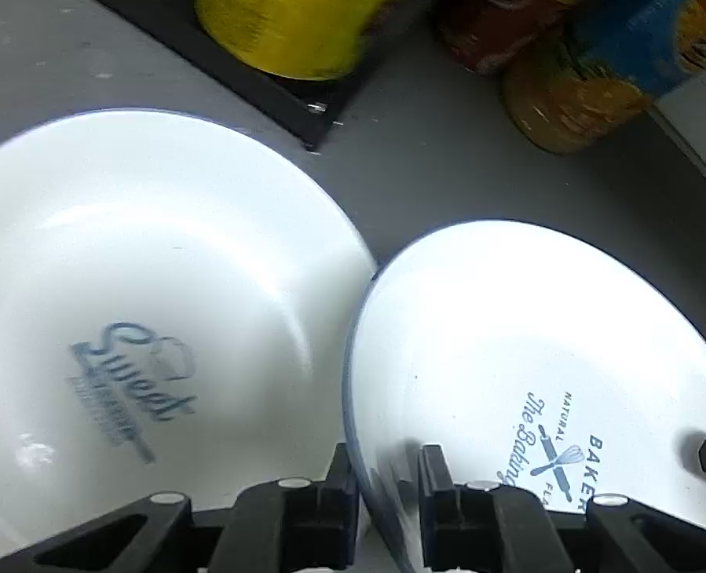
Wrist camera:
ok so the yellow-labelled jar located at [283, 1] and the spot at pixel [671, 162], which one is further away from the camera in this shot Probably the spot at pixel [671, 162].
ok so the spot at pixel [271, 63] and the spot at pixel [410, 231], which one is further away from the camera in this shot Probably the spot at pixel [410, 231].
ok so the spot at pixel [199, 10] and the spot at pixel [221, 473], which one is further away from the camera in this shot Probably the spot at pixel [199, 10].
